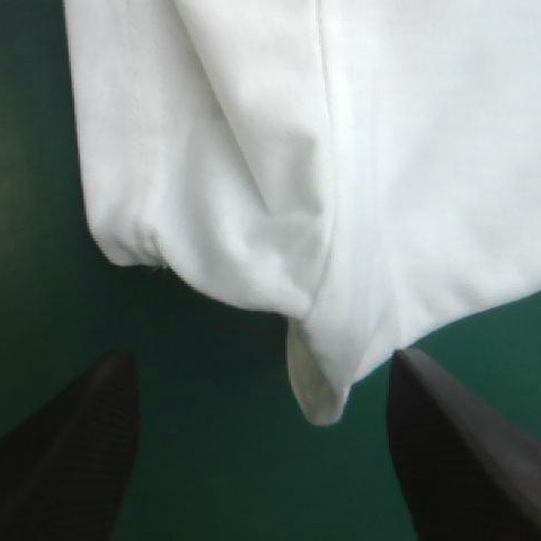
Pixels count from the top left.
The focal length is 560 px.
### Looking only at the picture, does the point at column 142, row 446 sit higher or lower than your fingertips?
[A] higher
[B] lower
[B] lower

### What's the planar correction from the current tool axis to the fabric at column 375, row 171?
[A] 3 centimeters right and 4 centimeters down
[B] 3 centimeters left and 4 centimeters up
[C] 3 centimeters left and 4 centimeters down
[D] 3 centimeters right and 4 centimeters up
[D] 3 centimeters right and 4 centimeters up

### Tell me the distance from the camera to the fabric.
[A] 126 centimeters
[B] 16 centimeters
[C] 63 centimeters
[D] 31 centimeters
[B] 16 centimeters

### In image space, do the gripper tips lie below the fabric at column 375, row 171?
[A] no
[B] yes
[B] yes

